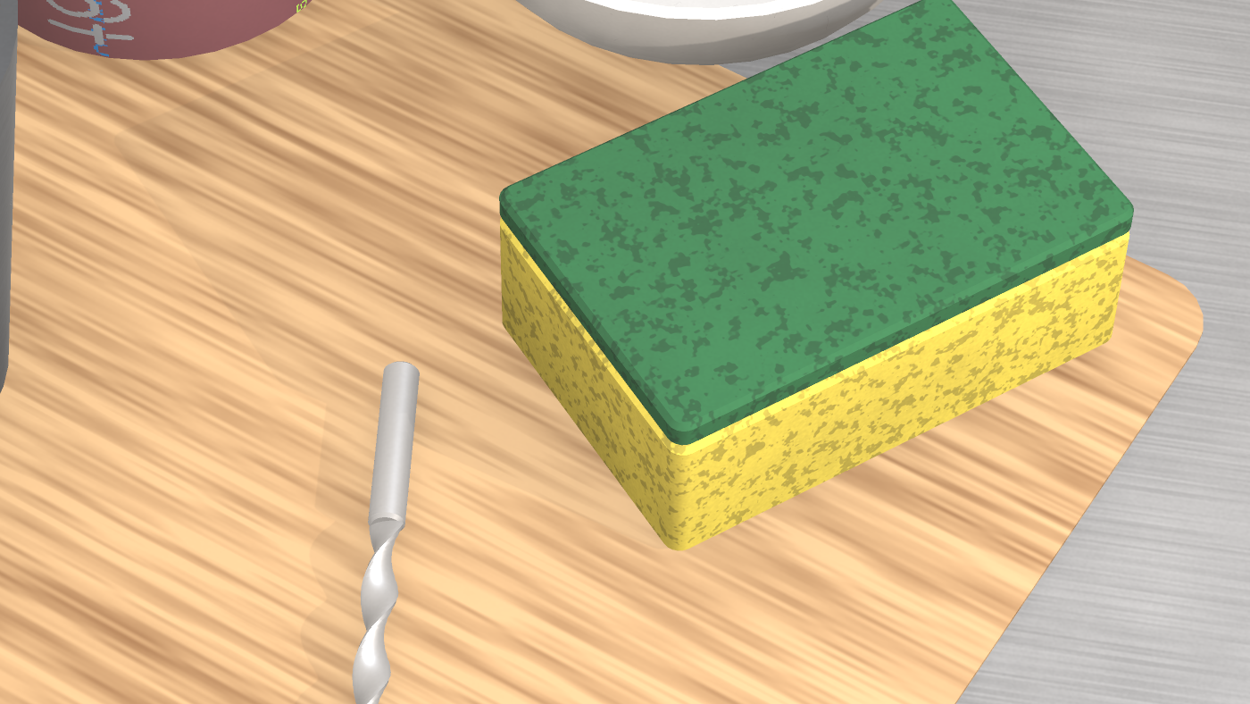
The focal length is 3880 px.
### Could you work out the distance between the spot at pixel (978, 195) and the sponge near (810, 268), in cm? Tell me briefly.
About 3.6 cm apart.

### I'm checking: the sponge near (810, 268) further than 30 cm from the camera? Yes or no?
yes

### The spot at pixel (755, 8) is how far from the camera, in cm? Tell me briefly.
Estimated at 73.5 cm.

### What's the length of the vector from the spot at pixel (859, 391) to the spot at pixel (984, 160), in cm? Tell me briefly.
That's roughly 5.1 cm.

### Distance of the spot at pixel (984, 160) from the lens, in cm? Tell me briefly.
Around 71.0 cm.

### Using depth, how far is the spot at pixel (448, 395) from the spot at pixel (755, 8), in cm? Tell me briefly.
Looks like 9.4 cm.

